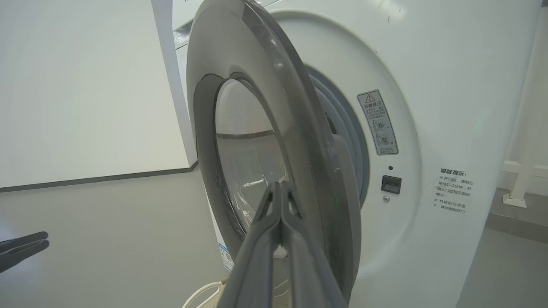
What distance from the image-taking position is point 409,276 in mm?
257

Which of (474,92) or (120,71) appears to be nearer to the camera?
(474,92)

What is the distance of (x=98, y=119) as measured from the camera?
1305 millimetres

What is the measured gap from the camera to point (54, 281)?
0.695m

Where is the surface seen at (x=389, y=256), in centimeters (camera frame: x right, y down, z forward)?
(15.1, 13.4, 27.1)

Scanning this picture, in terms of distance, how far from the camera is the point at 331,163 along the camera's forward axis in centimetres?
11.9

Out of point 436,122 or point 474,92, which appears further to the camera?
point 436,122

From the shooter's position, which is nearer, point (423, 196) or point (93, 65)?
point (423, 196)

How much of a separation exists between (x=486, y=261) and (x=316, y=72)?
2.691 feet

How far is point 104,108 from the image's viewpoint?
1288 mm

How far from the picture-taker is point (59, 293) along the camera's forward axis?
0.650 meters

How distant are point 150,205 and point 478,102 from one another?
132.7 centimetres

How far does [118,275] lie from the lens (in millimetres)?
711

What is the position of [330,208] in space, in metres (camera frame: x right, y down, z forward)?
(0.033, 0.032, 0.123)

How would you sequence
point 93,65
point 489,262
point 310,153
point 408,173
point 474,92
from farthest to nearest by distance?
point 93,65 → point 489,262 → point 408,173 → point 474,92 → point 310,153

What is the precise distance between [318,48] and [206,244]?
82.0 centimetres

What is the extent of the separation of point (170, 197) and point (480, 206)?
1313mm

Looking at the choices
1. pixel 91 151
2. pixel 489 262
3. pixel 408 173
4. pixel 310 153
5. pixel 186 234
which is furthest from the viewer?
pixel 91 151

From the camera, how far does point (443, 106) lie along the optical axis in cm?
18.8

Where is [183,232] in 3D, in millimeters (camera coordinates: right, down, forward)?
(-396, 346, 909)

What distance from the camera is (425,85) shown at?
0.194m

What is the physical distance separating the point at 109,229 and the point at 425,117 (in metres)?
1.251

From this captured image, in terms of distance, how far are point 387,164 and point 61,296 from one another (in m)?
1.023
